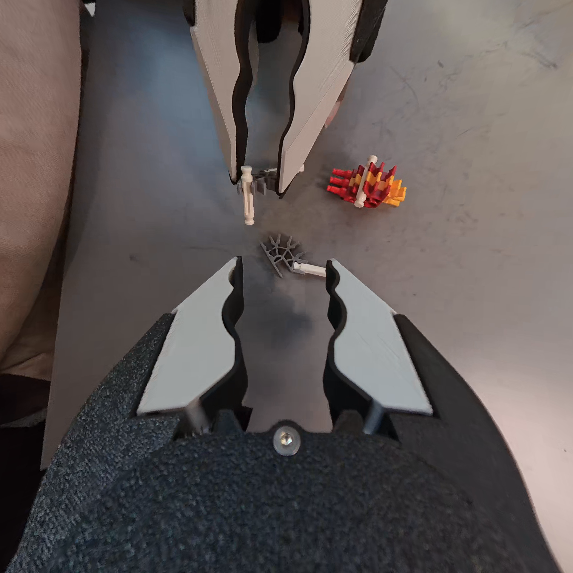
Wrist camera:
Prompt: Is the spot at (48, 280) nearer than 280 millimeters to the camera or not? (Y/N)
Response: Y

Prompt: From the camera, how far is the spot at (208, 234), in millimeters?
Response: 171 millimeters.

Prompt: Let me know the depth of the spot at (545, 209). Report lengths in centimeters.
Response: Roughly 16.4 centimeters.

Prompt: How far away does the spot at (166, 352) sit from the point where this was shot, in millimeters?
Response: Its depth is about 77 millimeters.

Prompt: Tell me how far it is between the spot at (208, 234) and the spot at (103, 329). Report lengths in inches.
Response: Close to 3.9 inches.

